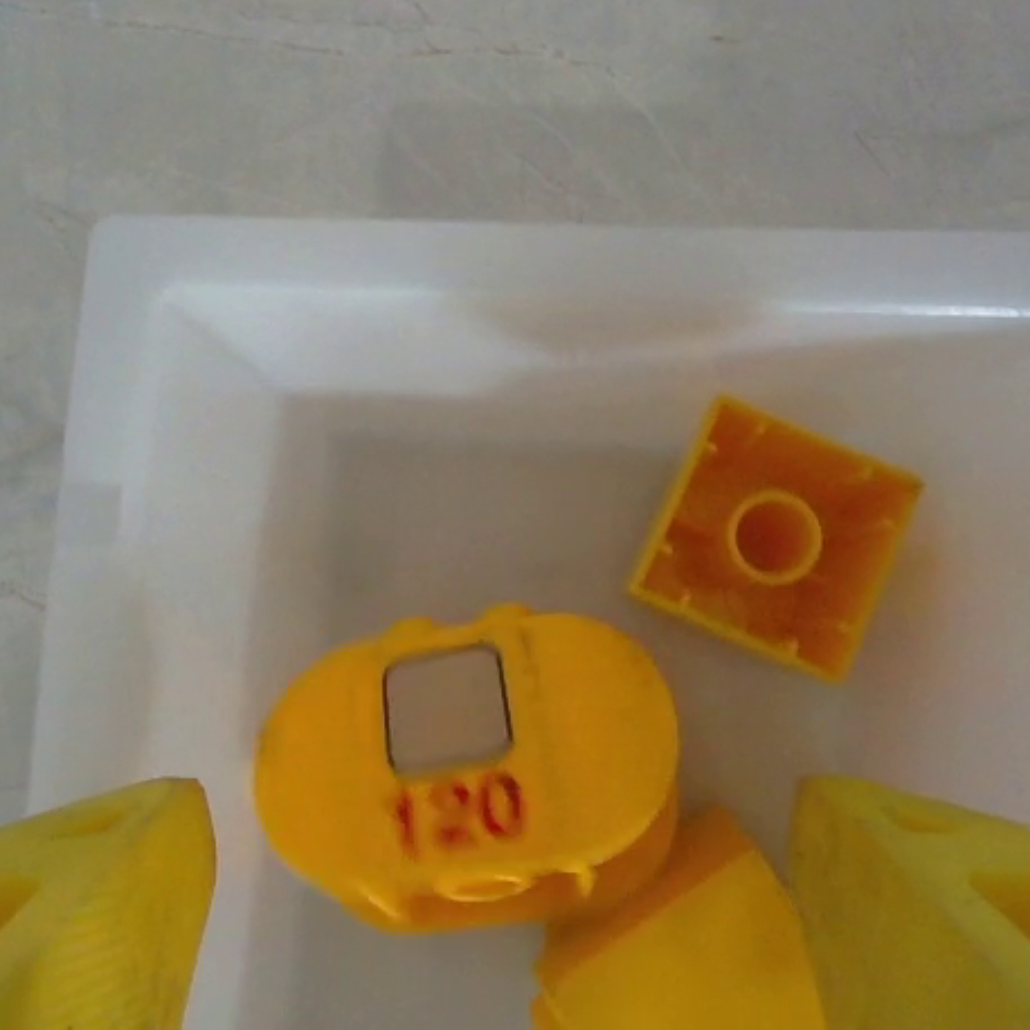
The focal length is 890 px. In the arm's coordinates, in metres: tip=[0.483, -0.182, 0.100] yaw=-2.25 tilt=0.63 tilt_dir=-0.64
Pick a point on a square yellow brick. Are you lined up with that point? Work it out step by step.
Square yellow brick: at (774, 540)
Going straight down, the gripper lands at: (503, 778)
Error right in the image ~ 0.041 m
Error up in the image ~ 0.034 m
Image right, in the arm's axes = (cos(yaw), sin(yaw)) = (cos(-2.25), sin(-2.25)) = (-0.628, -0.778)
Image up, in the arm's axes = (-sin(yaw), cos(yaw)) = (0.778, -0.628)
Move = error right * image right + error up * image up = 0.041 * (-0.628, -0.778) + 0.034 * (0.778, -0.628) = (0.001, -0.053) m
New position = tip + move = (0.483, -0.182) + (0.001, -0.053) = (0.484, -0.235) m
Length of the move = sqrt(0.001**2 + (-0.053)**2) = 0.053 m
Lined up (within 0.02 m)? 0.053 >= 0.02, so no
